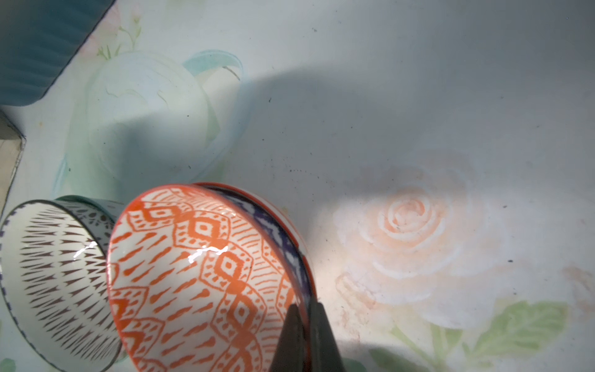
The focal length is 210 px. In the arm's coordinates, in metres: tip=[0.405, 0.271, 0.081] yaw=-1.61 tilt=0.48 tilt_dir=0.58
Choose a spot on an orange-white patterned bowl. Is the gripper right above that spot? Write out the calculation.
Orange-white patterned bowl: at (201, 283)
Where the gripper would land: (327, 257)
Error right in the picture ≈ -0.068 m
Error up in the picture ≈ -0.005 m
Picture right, in the arm's axes = (cos(yaw), sin(yaw)) = (cos(-1.61), sin(-1.61)) = (-0.039, -0.999)
Picture up, in the arm's axes = (-sin(yaw), cos(yaw)) = (0.999, -0.039)
Move = error right * picture right + error up * picture up = -0.068 * (-0.039, -0.999) + (-0.005) * (0.999, -0.039) = (-0.002, 0.068) m
Target = tip + move = (0.405, 0.271) + (-0.002, 0.068) = (0.403, 0.339) m
Length of the move = sqrt((-0.002)^2 + 0.068^2) = 0.068 m
Lined up (within 0.02 m)? 0.068 >= 0.02, so no
